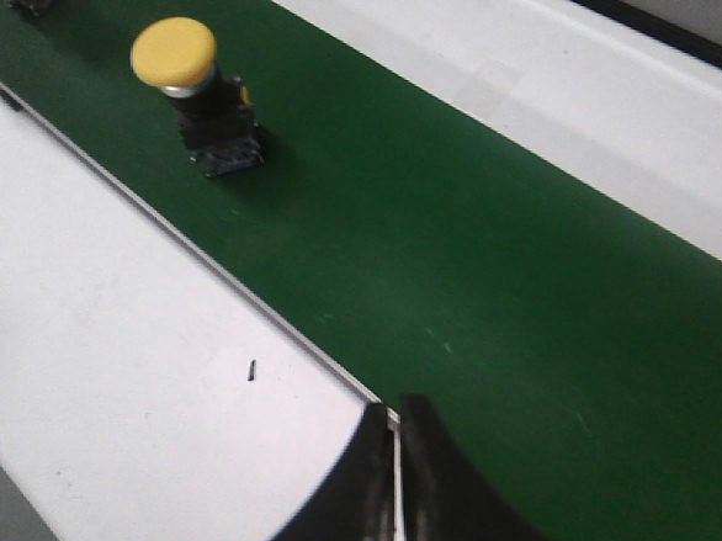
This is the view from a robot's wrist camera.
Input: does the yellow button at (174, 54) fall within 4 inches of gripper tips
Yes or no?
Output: No
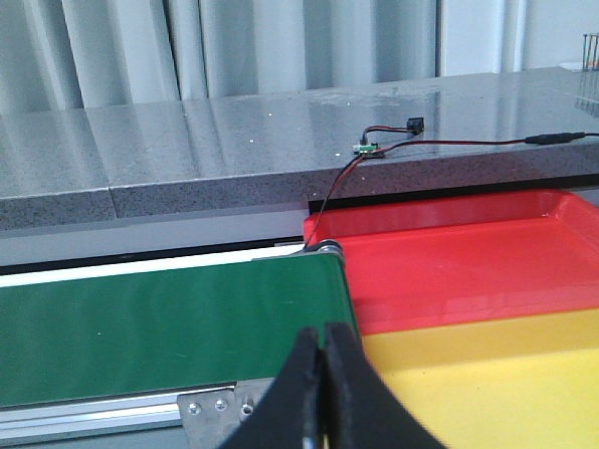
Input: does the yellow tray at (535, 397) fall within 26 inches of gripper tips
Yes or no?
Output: Yes
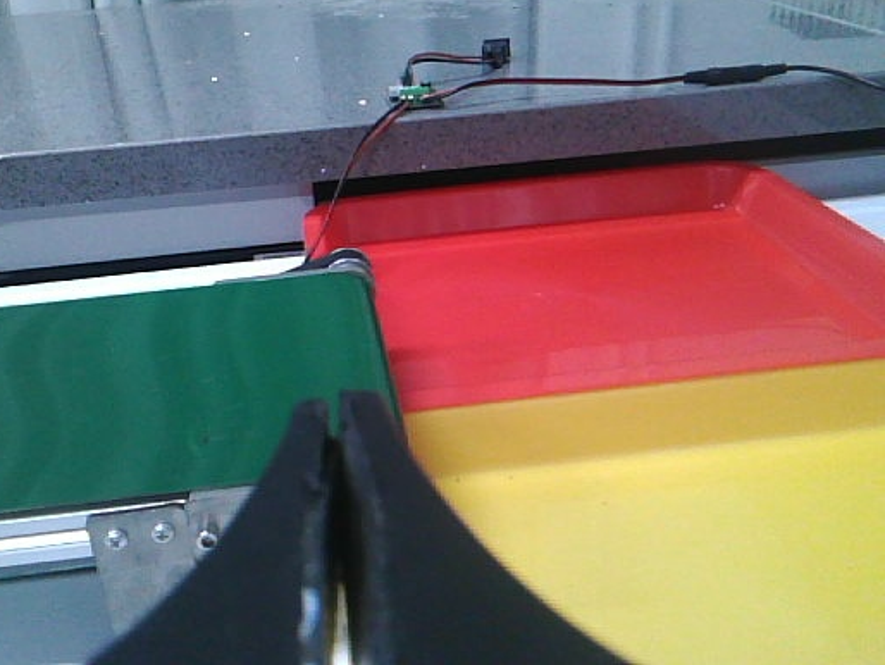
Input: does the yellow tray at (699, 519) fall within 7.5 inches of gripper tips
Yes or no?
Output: No
